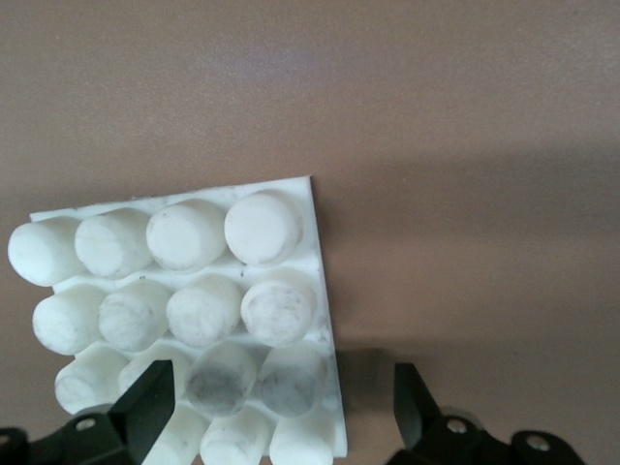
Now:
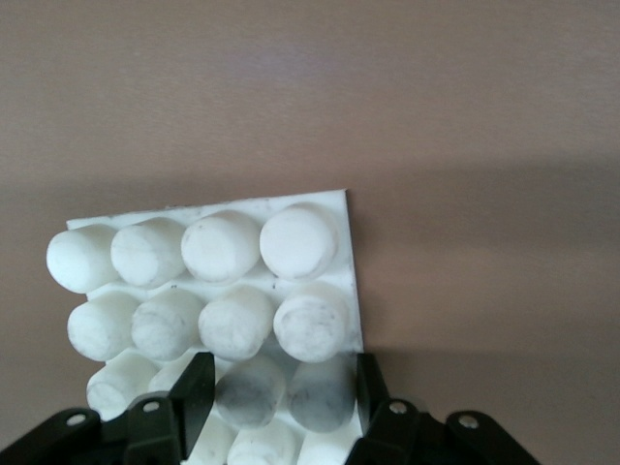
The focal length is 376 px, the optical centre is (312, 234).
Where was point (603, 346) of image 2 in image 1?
[521, 303]
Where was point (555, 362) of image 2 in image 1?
[480, 322]
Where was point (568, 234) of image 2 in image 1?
[481, 197]
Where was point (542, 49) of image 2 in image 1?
[442, 19]
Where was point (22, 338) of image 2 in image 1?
out of view
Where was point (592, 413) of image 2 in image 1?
[516, 368]
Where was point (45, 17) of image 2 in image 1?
out of view
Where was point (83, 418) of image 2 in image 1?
on the gripper
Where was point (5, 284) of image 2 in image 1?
out of view
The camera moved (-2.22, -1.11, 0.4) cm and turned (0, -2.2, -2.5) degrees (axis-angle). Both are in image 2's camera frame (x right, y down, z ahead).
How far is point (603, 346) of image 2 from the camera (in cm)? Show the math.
Same point in image 1: (521, 303)
Lens distortion: small
Without the rotation = (521, 303) rotated by (0, 2.2, 2.5) degrees = (537, 314)
Parallax in x = 537 - 603 = -66 px
Pixels from centre = 537 - 312 = 225 px
Depth = (focal length · move right - pixels from centre · move ahead) / parallax = (376 · (-2.22) - 225 · 0.4) / (-66) = (-834.72 - 90) / (-66) = -924.72 / (-66) = 14.0 cm
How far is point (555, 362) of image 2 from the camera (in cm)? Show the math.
Same point in image 1: (480, 322)
Lens distortion: small
Without the rotation = (480, 322) rotated by (0, 2.2, 2.5) degrees = (494, 331)
Parallax in x = 494 - 555 = -61 px
Pixels from centre = 494 - 312 = 182 px
Depth = (focal length · move right - pixels from centre · move ahead) / parallax = (376 · (-2.22) - 182 · 0.4) / (-61) = (-834.72 - 72.8) / (-61) = -907.52 / (-61) = 14.9 cm
